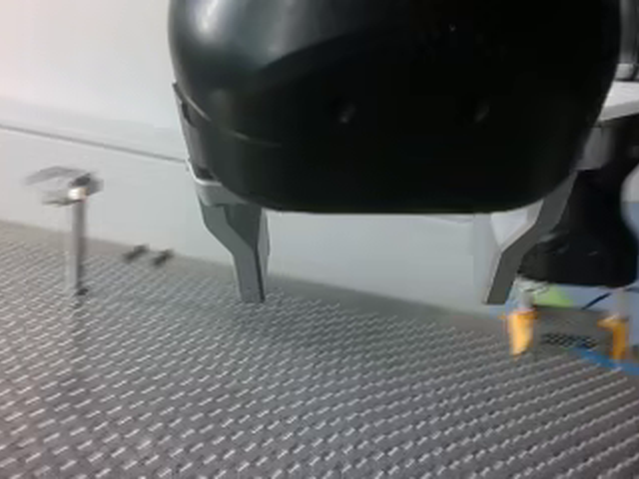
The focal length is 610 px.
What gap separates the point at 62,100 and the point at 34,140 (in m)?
0.121

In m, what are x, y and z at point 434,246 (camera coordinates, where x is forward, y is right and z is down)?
(0.954, 0.181, 0.011)

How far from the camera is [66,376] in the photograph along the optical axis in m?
0.419

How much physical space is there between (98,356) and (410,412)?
0.236 meters

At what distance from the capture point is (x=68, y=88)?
125.3cm

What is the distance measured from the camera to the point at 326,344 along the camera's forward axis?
537mm

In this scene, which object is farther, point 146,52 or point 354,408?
point 146,52

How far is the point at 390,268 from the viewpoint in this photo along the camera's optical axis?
3.229ft

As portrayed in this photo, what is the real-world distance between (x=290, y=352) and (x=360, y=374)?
0.062 m

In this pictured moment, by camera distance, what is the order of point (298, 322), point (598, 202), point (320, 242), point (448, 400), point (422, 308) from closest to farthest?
1. point (598, 202)
2. point (448, 400)
3. point (298, 322)
4. point (422, 308)
5. point (320, 242)

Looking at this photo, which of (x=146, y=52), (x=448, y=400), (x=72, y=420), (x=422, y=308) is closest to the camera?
(x=72, y=420)

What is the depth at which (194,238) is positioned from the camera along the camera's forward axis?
3.850 ft

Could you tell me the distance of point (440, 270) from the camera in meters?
0.934

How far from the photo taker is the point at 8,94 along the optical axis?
1265mm

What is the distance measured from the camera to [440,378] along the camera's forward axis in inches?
20.10

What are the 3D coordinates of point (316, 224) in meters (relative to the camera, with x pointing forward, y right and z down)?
(1.103, -0.005, -0.027)

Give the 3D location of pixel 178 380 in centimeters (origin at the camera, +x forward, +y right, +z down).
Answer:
(43.8, -10.2, 10.2)

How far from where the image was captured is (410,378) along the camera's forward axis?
1.643 feet

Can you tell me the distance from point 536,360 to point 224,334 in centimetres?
29.9

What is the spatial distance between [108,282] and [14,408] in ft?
0.744

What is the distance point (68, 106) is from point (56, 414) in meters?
1.021

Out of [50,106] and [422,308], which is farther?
[50,106]
